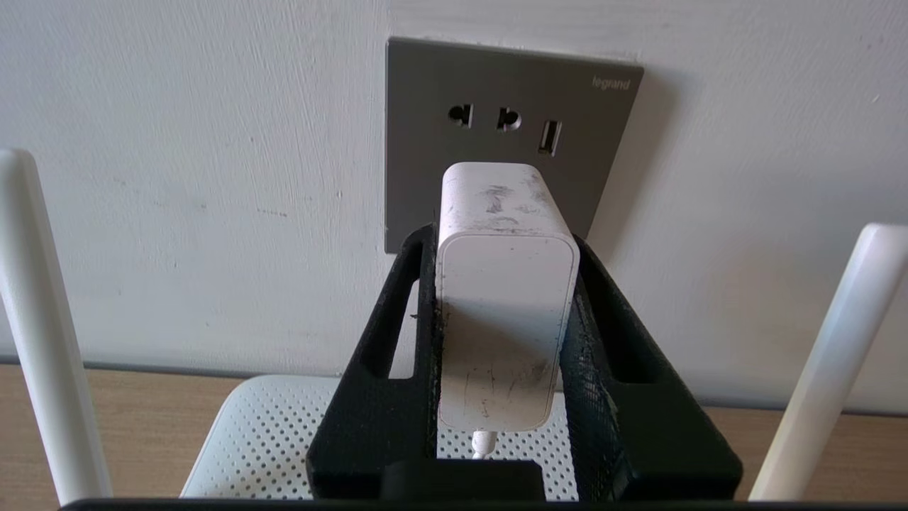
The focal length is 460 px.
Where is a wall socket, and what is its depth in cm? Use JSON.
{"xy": [486, 103], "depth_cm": 16.2}
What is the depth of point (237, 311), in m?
0.234
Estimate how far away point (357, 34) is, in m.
0.160
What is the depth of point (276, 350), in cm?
25.2
